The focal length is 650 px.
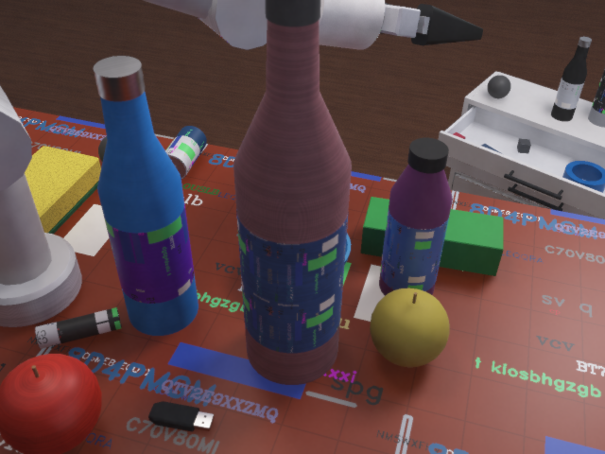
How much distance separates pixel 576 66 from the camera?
170.0 centimetres

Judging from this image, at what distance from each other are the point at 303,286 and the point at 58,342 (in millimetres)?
227

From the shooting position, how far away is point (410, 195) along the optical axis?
504mm

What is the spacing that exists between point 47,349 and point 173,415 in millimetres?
133

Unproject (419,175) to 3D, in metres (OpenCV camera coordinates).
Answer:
(0.090, -0.040, 0.497)

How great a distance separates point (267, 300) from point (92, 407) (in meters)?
0.141

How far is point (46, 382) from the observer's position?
17.05 inches

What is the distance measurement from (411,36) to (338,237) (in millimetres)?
263

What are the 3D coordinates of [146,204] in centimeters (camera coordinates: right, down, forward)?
(-11.0, -1.6, 45.6)

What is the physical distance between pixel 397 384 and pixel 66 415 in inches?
9.63

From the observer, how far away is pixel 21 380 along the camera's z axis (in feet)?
1.426

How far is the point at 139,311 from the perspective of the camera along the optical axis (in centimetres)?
52.9

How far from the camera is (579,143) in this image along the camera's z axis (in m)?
1.739

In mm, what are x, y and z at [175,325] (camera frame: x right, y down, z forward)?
(-106, 83, 543)

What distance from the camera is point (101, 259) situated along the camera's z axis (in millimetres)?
615

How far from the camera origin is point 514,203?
687mm

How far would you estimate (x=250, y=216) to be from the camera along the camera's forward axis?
409 mm
